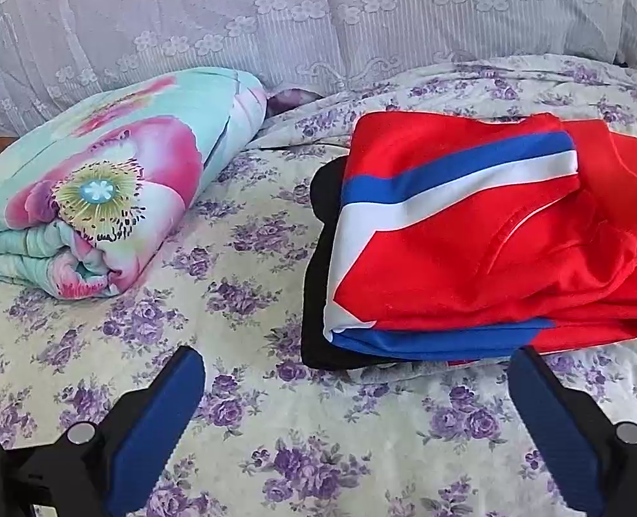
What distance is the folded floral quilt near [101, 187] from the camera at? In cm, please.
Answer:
The folded floral quilt near [101, 187] sits about 32.2 cm away.
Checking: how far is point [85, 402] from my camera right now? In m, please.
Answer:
Looks like 0.238 m.
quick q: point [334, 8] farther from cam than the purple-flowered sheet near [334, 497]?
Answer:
Yes.
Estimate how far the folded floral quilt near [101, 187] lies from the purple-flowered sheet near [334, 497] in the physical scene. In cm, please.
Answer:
roughly 31.2 cm
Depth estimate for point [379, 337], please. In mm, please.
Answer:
It's roughly 216 mm from the lens.
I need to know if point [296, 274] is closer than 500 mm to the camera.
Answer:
Yes.
